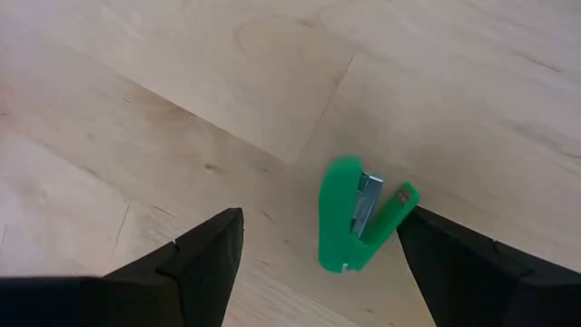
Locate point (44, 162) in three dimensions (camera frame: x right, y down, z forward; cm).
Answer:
(-11.0, -0.2, 12.9)

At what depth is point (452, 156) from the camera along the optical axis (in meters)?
0.10

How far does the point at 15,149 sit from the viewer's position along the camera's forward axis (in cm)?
13.0

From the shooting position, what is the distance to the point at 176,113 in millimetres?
113

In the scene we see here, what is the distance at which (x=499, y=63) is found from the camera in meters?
0.09

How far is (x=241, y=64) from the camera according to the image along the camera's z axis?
104mm

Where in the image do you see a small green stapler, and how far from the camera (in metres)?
(349,222), 0.103 metres

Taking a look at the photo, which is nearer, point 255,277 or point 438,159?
point 438,159

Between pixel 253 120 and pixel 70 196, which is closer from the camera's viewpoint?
pixel 253 120

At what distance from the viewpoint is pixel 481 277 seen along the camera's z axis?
65mm

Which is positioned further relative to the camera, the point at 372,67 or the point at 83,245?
the point at 83,245

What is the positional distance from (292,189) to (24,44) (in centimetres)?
12.3

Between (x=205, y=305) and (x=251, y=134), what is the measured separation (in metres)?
0.06

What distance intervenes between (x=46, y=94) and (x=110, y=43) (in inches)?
1.51

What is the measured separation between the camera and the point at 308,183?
0.11m

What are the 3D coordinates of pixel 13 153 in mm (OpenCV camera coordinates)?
(-125, -6, 131)

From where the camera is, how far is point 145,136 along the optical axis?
0.12m

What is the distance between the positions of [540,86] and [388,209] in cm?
6.0
